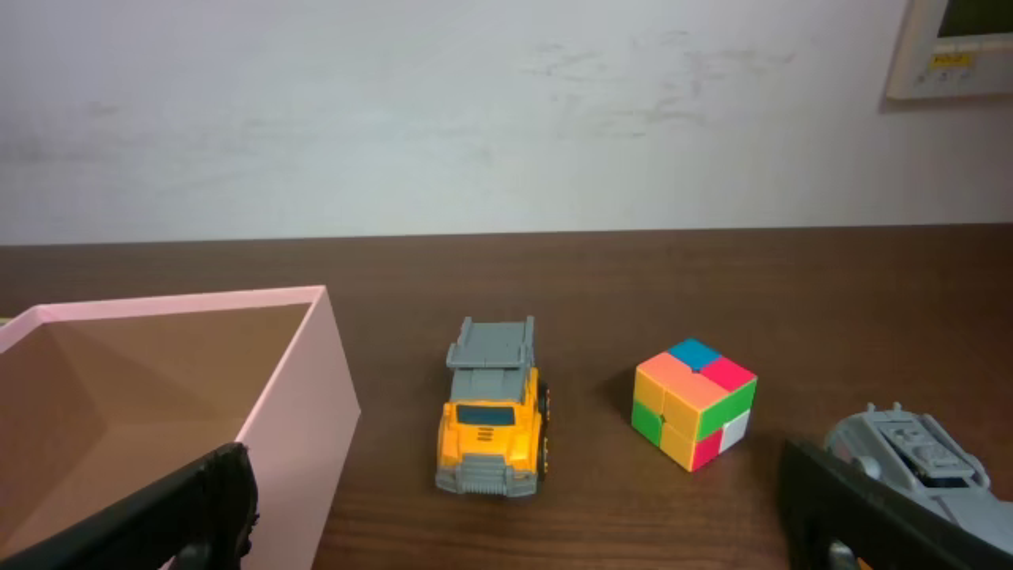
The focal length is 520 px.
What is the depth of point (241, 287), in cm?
54.9
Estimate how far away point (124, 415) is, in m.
0.361
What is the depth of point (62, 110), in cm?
61.0
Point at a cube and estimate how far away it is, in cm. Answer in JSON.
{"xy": [694, 388], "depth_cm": 29.1}
